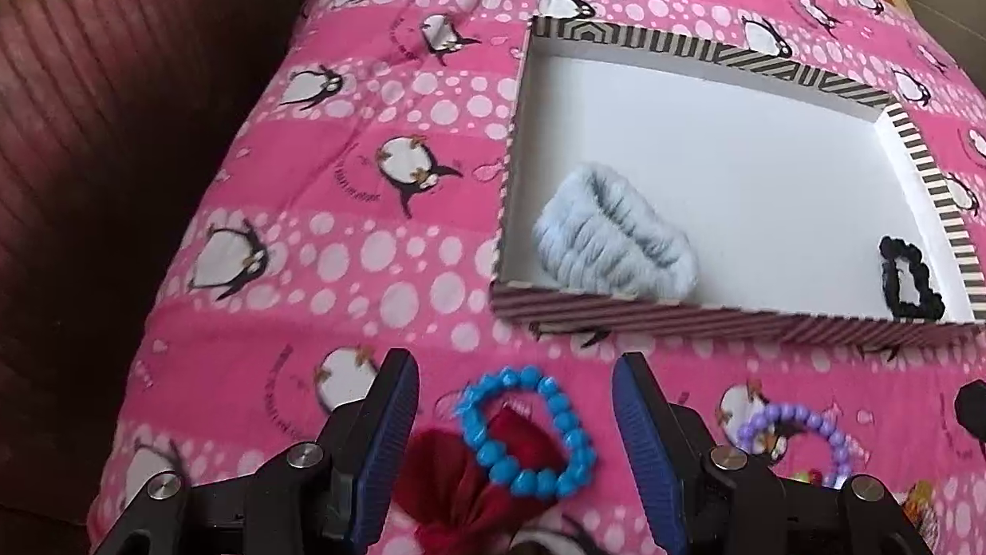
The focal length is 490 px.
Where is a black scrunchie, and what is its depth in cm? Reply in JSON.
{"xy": [928, 307], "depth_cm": 23.3}
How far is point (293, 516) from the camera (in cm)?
6.1
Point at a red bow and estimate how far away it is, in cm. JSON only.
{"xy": [459, 513], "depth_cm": 16.8}
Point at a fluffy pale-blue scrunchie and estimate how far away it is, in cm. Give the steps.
Location: (601, 239)
Edges: (554, 195), (662, 298)
Span in pixels = √((662 - 554)² + (298 - 195)²) = 149 px
Physical span ≈ 6.6 cm
Depth = focal length · physical span / span in pixels = 490 · 6.6 / 149 = 21.7 cm
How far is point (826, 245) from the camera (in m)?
0.268
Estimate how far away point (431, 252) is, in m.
0.255
